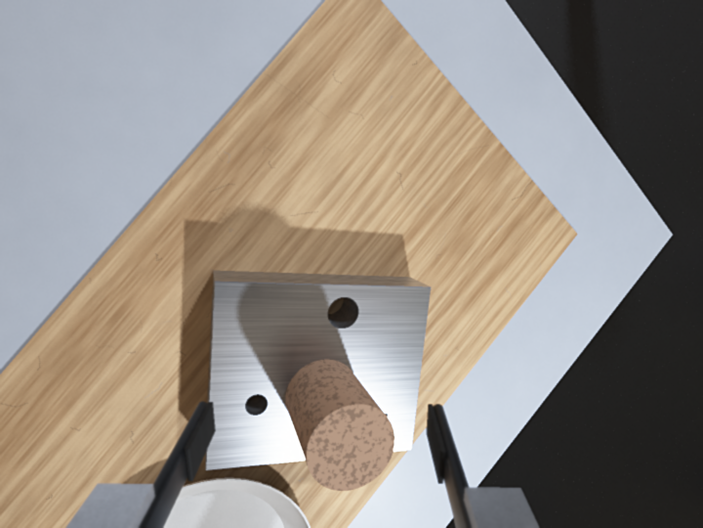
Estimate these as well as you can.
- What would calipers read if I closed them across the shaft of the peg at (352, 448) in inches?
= 2.0
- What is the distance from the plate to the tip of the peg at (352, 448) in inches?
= 2.5
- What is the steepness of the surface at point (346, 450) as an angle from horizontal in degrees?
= 0
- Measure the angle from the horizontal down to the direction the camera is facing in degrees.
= 69
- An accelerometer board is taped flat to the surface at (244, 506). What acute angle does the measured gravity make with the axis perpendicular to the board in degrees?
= 0
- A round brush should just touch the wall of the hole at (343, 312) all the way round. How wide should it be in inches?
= 0.9
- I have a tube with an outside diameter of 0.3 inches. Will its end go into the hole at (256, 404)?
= Yes
